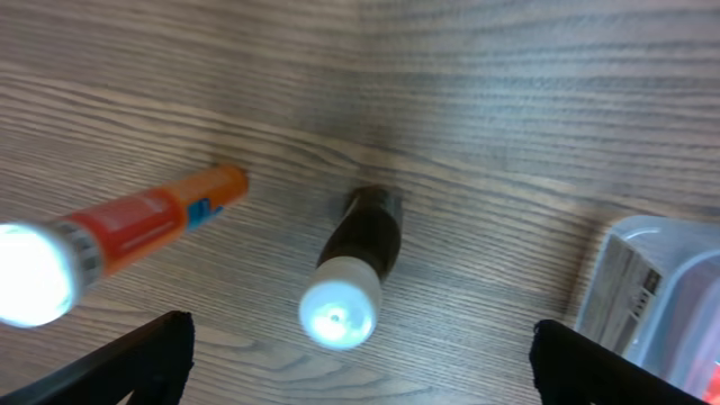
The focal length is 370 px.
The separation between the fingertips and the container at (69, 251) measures 9 cm.
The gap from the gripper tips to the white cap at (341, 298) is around 3 cm.
